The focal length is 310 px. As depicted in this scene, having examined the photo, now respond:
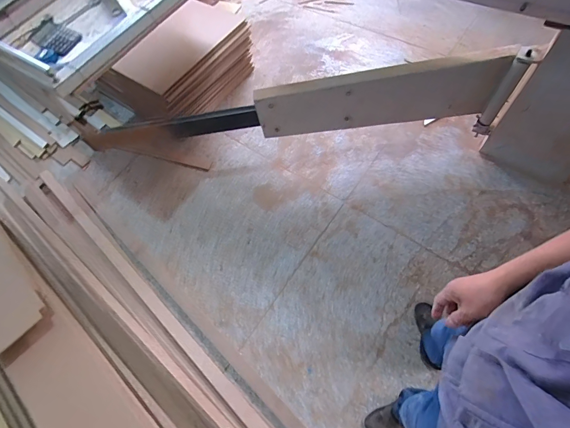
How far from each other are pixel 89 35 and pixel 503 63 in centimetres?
152.2

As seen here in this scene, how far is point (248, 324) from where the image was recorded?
1319mm

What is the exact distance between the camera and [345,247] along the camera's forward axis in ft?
4.648

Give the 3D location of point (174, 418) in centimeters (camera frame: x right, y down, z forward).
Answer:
(-37.9, 69.9, 107.2)

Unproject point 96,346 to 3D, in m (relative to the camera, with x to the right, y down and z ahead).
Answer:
(-0.701, 0.492, 1.162)

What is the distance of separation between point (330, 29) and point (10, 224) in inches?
81.11

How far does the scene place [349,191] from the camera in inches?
61.05

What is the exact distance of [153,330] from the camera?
4.015ft

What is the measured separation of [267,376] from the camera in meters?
1.221

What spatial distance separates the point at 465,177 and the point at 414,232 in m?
0.397

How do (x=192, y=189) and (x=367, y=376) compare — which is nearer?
(x=367, y=376)

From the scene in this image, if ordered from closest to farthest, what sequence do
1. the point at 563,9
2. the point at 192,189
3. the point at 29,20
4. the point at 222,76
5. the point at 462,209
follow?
the point at 563,9 → the point at 29,20 → the point at 462,209 → the point at 192,189 → the point at 222,76

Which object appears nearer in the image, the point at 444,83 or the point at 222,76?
the point at 444,83

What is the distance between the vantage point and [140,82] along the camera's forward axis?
1581 millimetres

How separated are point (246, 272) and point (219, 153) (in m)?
0.717

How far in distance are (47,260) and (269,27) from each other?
71.34 inches

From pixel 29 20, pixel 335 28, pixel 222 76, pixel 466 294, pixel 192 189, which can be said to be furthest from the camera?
pixel 335 28

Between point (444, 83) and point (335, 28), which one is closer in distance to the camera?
point (444, 83)

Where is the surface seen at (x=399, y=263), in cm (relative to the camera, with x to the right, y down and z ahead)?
(50.3, 21.6, 137.1)

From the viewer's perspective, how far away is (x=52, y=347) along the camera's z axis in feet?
3.648

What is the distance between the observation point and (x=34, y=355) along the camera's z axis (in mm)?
1089

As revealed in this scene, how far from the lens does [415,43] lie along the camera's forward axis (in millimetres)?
1871

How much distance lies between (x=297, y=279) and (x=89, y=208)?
1.108m
